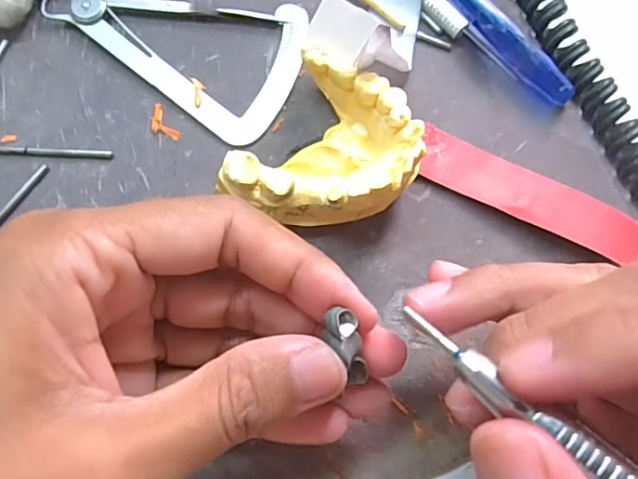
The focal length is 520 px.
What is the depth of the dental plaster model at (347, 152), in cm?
17.2
